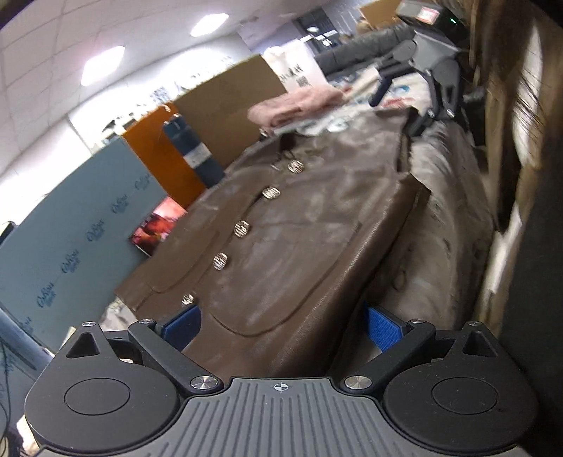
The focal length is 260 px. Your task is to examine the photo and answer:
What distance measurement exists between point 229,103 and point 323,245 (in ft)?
2.377

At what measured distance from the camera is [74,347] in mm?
67

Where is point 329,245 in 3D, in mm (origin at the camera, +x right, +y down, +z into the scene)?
(37, 4, 211)

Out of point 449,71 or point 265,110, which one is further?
point 265,110

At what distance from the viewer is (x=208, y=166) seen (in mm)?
660

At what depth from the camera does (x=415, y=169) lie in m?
0.240

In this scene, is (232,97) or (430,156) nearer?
(430,156)

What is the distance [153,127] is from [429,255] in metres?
0.701

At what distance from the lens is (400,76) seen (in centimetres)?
29.9

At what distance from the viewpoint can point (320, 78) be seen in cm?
95.0

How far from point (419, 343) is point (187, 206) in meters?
0.703

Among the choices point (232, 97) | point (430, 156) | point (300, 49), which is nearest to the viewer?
point (430, 156)

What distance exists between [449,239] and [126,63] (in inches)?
172.32

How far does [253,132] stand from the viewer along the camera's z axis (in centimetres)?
81.6

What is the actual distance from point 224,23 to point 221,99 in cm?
447.2

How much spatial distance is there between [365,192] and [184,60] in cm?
497.0

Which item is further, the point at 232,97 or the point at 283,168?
the point at 232,97

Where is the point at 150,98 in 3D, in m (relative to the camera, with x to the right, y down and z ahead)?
(-2.136, -2.296, 3.397)

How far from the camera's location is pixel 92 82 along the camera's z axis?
7.999 ft

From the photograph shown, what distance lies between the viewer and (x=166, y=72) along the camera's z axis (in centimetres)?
346.1

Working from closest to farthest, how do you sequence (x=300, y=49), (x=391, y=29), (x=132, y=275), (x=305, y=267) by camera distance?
(x=305, y=267)
(x=132, y=275)
(x=300, y=49)
(x=391, y=29)

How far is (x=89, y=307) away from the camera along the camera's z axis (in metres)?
0.413

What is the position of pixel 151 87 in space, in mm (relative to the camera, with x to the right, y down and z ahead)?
(-2146, -2520, 3359)
